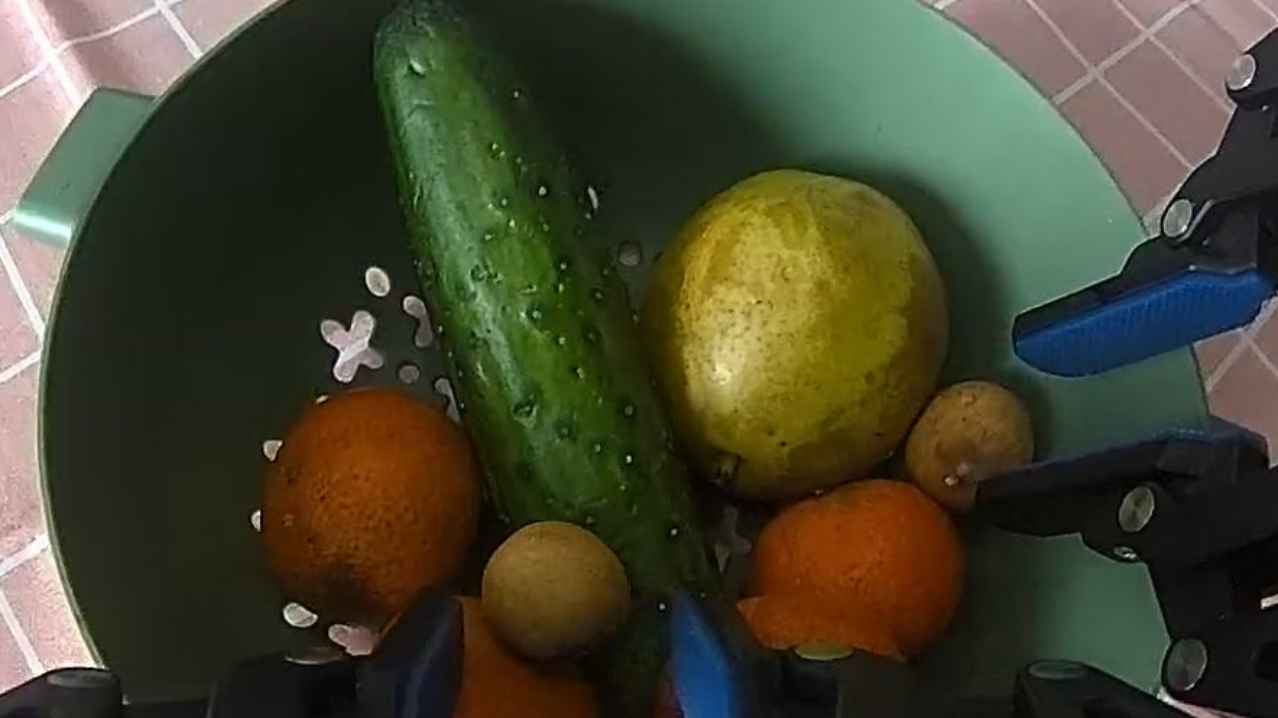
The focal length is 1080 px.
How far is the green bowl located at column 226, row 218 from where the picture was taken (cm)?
20.2
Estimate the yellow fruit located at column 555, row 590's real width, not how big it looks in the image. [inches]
0.9
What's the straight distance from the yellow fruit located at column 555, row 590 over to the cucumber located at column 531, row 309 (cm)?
5.1
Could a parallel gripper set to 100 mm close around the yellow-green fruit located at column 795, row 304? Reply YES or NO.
YES
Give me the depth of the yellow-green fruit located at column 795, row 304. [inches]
7.7
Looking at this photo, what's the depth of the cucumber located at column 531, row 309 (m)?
0.193
